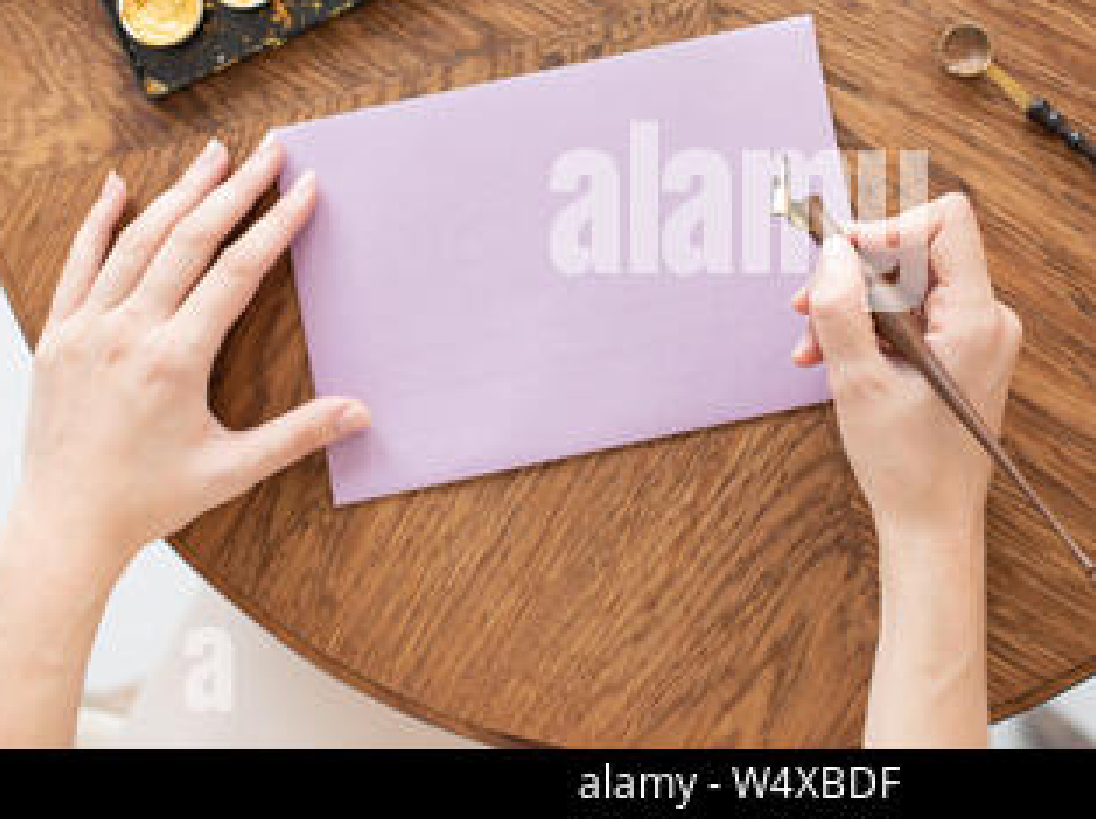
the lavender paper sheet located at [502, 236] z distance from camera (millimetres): 642
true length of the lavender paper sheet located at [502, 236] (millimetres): 226
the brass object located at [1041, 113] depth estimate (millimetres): 622
